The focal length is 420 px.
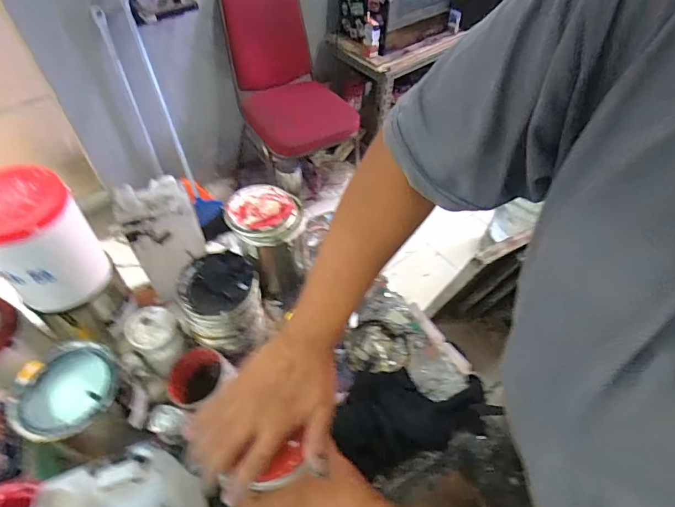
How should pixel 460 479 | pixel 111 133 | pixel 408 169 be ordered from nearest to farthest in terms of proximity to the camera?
pixel 408 169 < pixel 460 479 < pixel 111 133

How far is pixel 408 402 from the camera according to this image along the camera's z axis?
0.598 metres

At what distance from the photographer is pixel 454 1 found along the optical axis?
1.929 meters

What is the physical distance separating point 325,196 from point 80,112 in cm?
108.2

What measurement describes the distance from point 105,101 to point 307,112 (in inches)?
35.50

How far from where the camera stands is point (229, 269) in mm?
567

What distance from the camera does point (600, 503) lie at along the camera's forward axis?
248mm

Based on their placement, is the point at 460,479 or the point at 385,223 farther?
the point at 460,479

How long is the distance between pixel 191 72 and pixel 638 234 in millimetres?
1825

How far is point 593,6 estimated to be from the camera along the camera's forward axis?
0.709ft

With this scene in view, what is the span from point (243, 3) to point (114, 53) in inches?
21.73

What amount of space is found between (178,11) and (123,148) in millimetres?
642

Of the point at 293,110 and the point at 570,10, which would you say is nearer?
the point at 570,10

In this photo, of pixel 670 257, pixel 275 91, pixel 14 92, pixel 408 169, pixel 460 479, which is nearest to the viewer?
pixel 670 257

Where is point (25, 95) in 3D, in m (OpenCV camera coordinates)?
(-1.155, -0.584, 1.558)

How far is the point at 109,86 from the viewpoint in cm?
161.0

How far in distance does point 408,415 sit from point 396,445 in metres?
0.043

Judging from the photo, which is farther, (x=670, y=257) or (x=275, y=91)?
(x=275, y=91)

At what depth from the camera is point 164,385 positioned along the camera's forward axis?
592 millimetres

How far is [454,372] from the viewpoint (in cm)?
64.8

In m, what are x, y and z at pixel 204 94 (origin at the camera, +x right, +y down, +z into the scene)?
(-0.581, -0.690, 1.834)

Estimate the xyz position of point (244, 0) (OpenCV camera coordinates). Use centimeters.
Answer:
(-37.4, -101.6, 169.3)

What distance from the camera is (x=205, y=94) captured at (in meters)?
1.836
